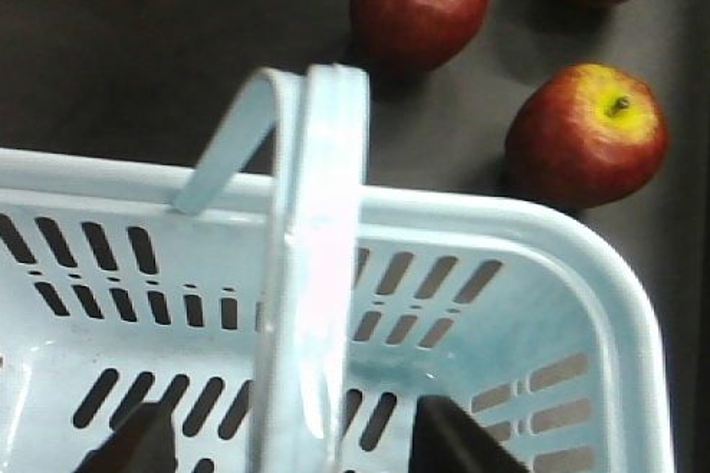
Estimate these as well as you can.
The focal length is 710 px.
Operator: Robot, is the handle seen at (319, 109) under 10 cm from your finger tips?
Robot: yes
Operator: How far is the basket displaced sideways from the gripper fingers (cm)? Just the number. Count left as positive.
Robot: +11.3
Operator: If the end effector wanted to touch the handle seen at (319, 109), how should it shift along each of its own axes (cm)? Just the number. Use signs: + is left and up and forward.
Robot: -0.5, +5.1, +3.8
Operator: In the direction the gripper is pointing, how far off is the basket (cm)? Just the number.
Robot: 19.9
